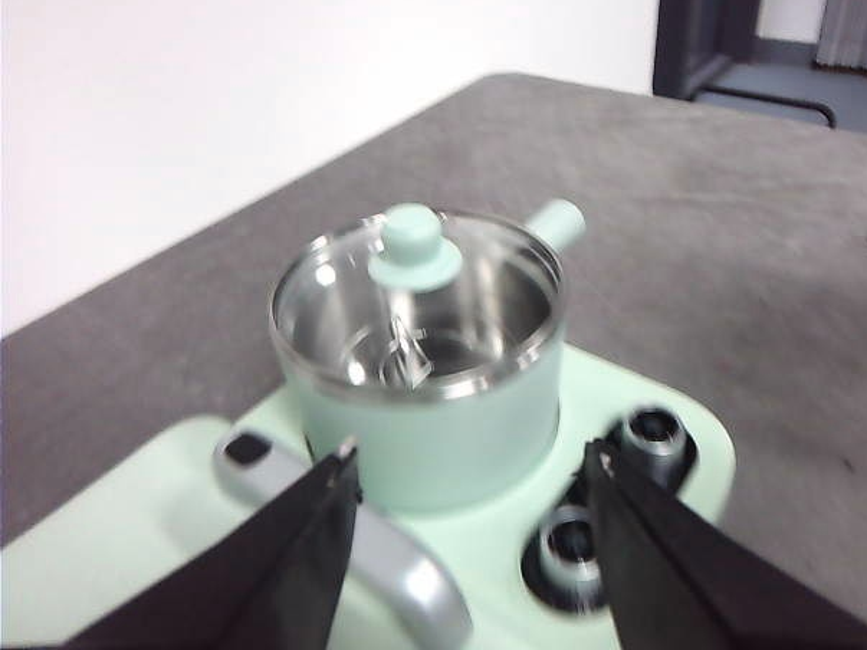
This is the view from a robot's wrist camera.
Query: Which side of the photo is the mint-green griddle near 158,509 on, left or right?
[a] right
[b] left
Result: [b] left
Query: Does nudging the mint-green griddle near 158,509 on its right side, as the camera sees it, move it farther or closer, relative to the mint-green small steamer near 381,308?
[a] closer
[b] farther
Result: [b] farther
